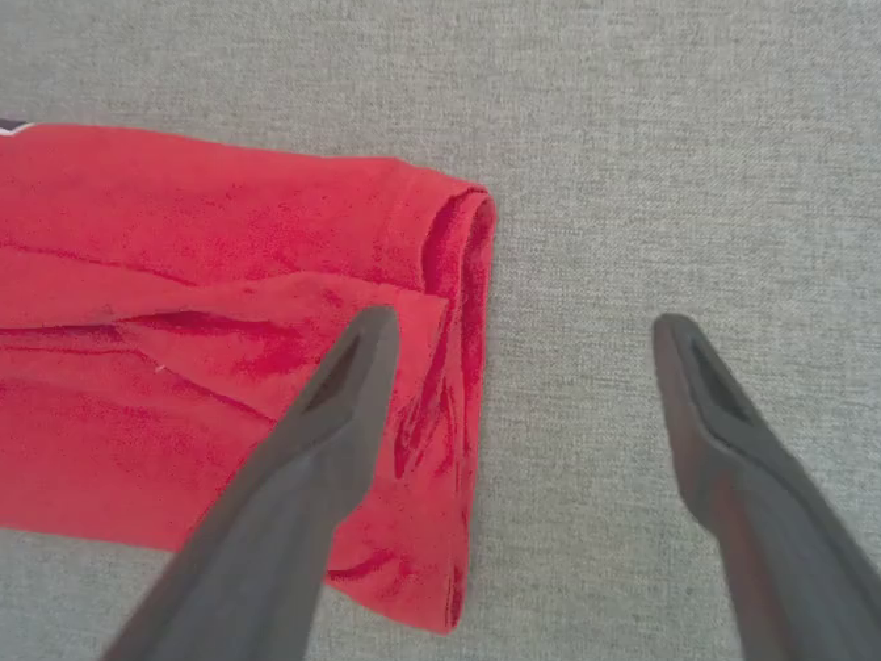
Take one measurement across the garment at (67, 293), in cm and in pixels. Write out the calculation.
Real span ~ 12.2 cm
Opposite edges: (40, 531), (86, 128)
Span in pixels = sqrt((86 - 40)**2 + (531 - 128)**2) = 406 px
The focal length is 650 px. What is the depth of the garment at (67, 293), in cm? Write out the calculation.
Depth = focal length * real span / span in pixels = 650 * 12.2 / 406 = 19.5 cm
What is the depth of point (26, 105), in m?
0.214
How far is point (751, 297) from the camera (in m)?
0.168
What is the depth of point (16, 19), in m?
0.222
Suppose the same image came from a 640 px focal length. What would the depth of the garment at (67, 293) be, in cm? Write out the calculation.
Depth = focal length * real span / span in pixels = 640 * 12.2 / 406 = 19.2 cm
